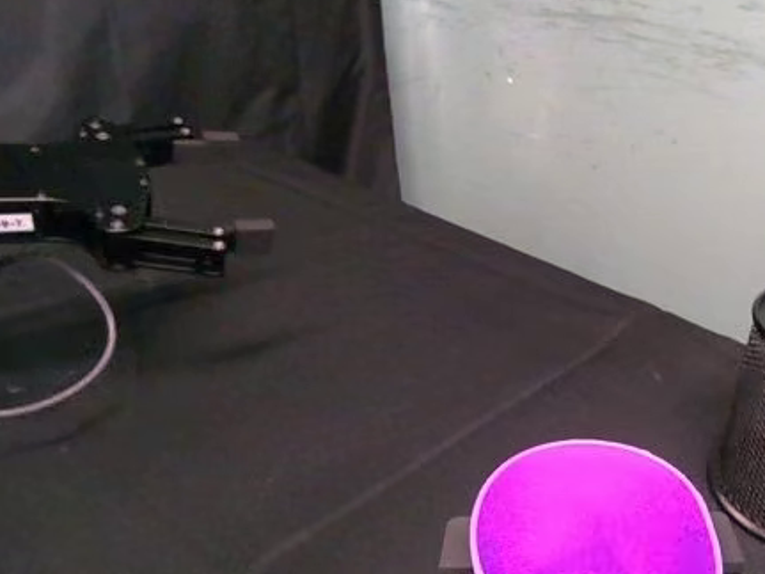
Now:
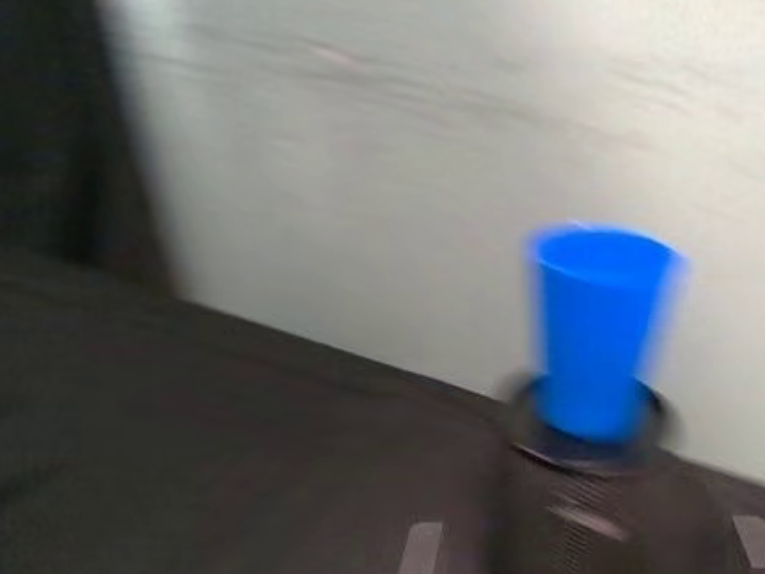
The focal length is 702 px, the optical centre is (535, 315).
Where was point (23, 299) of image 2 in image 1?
[292, 194]
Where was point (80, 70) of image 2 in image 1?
[349, 1]
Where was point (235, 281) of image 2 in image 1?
[451, 212]
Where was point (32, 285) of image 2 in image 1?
[299, 184]
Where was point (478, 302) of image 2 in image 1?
[686, 252]
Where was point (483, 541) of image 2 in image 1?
[705, 452]
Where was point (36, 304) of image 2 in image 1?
[302, 200]
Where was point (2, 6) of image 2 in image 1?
out of view
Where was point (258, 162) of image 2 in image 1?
[488, 98]
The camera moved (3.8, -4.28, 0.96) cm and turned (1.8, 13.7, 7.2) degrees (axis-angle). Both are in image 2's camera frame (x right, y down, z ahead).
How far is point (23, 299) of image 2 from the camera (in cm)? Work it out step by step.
Same point in image 1: (292, 194)
Lens distortion: small
With the camera's turn undone = (292, 194) rotated by (-1.8, -13.7, -7.2) degrees = (70, 249)
Parallax in y = 249 - 299 = -50 px
Pixels from centre = 249 - 315 = -66 px
Depth = (focal length · move down - pixels from centre · move ahead) / parallax = (702 · (-4.28) - (-66) · 0.96) / (-50) = (-3004.56 - (-63.36)) / (-50) = -2941.2 / (-50) = 58.8 cm
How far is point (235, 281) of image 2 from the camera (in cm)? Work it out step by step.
Same point in image 1: (451, 212)
Lens distortion: small
With the camera's turn undone = (451, 212) rotated by (-1.8, -13.7, -7.2) degrees = (261, 252)
Parallax in y = 252 - 281 = -29 px
Pixels from centre = 252 - 315 = -63 px
Depth = (focal length · move down - pixels from centre · move ahead) / parallax = (702 · (-4.28) - (-63) · 0.96) / (-29) = (-3004.56 - (-60.48)) / (-29) = -2944.08 / (-29) = 101.5 cm
